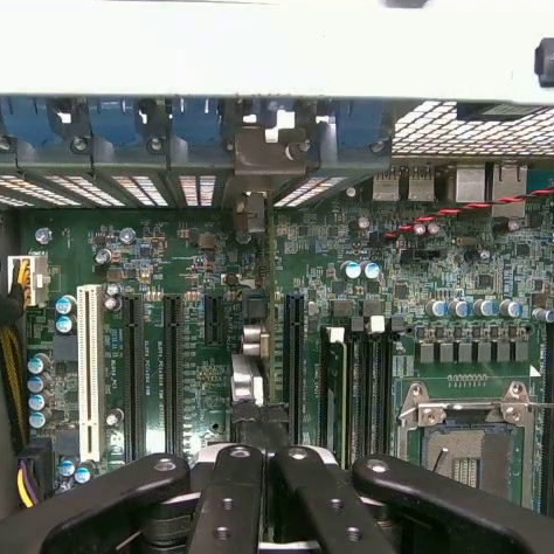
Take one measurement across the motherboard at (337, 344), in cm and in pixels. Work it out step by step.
Real size ≈ 27.6 cm
Opposite edges: (26, 333), (547, 352)
Size in pixels = √((547 − 26)² + (352 − 333)²) = 521 px
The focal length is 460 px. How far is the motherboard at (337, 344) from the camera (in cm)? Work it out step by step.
Distance from the camera = focal length × real size / size in pixels = 460 × 27.6 / 521 = 24.4 cm
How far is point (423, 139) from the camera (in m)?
0.18
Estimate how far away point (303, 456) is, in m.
0.11
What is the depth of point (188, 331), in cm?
23.6
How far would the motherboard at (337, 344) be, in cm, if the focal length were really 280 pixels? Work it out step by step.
Distance from the camera = focal length × real size / size in pixels = 280 × 27.6 / 521 = 14.8 cm
